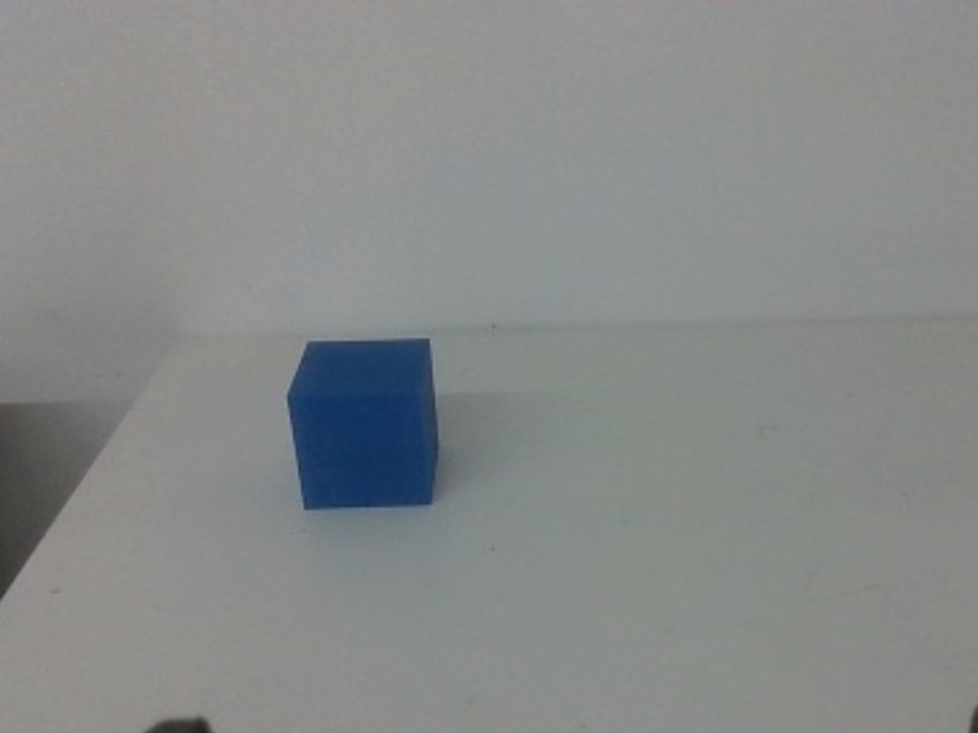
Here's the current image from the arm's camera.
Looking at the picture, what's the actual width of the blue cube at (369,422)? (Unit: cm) 5.6 cm
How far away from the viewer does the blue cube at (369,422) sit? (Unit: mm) 472 mm
